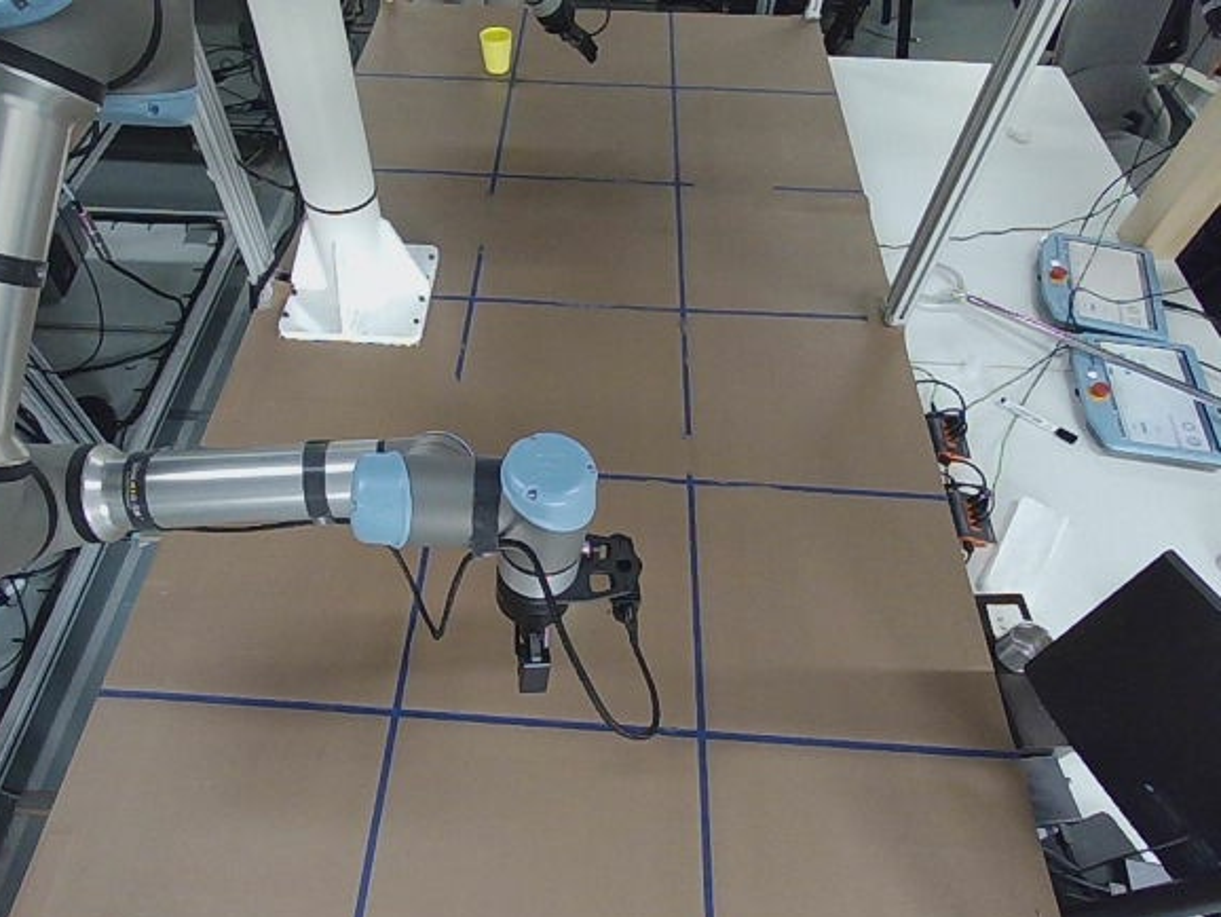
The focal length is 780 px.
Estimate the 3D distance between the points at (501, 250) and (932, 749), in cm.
115.3
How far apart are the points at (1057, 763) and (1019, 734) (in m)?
0.10
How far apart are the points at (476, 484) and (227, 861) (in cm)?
62.7
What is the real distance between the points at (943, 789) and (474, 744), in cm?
58.8
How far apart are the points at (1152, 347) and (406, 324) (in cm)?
143.9
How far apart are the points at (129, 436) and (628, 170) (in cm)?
154.3
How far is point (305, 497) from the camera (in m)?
0.73
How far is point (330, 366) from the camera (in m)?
1.38
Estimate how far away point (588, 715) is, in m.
1.02
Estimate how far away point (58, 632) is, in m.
1.88
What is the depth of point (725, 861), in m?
0.92
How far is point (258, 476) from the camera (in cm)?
72.3
